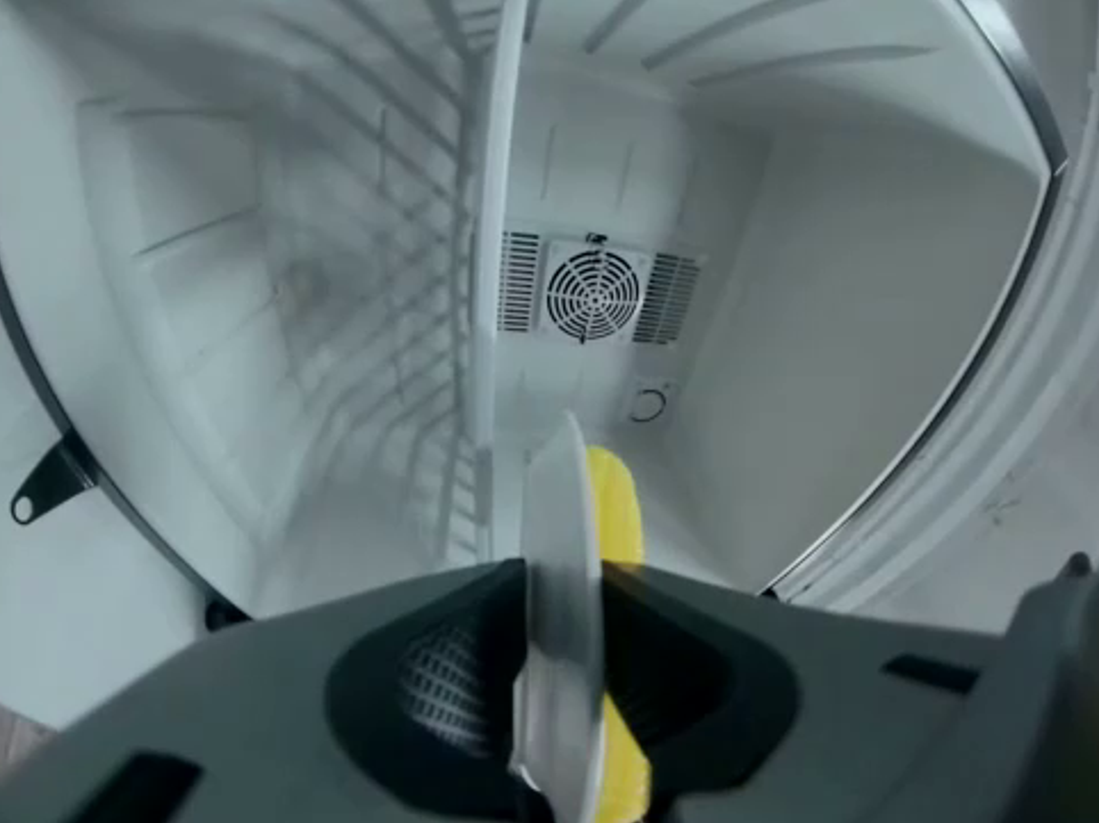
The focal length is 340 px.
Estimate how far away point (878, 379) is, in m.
0.169
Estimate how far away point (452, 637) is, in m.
0.067
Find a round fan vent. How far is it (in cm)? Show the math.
Location: (596, 290)
Opposite edges: (549, 316), (635, 273)
Size in the image = sqrt((635 - 549)^2 + (316 - 273)^2) = 96 px
Real size: about 8.1 cm
Distance = focal length * real size / size in the image = 340 * 8.1 / 96 = 28.7 cm
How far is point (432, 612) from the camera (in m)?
0.065
